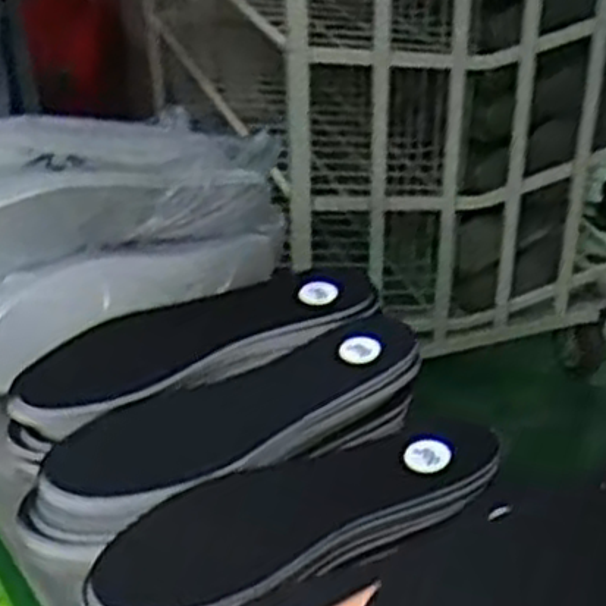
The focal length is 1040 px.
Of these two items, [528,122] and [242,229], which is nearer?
[242,229]

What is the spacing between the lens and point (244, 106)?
7.450ft

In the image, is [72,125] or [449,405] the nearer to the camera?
[72,125]

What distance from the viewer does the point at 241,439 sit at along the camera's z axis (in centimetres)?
67.3

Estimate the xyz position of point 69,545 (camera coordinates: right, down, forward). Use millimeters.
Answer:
(-142, 147, 623)

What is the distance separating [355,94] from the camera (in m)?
2.171

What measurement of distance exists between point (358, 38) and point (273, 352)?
1.086 metres

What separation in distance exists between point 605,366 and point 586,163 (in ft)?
1.539

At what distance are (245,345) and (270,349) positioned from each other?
0.70 inches

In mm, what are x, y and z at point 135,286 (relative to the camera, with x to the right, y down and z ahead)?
(-125, -12, 775)

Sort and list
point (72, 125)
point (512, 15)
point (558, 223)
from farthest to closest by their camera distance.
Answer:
point (558, 223) → point (512, 15) → point (72, 125)

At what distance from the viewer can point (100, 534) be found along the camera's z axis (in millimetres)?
619

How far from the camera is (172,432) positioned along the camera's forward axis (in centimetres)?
66.7

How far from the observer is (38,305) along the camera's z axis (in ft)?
2.438

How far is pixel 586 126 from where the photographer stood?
1.774 metres

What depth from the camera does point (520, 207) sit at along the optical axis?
179.7 cm

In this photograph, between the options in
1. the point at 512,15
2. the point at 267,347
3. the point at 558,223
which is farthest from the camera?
the point at 558,223

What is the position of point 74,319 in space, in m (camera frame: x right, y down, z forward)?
(-0.167, 0.012, 0.754)

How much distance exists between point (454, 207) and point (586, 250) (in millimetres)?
460

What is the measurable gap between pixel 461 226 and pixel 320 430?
1.154 metres

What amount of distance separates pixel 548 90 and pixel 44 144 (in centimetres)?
115.1

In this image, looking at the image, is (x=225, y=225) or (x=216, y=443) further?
(x=225, y=225)

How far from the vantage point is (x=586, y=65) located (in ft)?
5.507
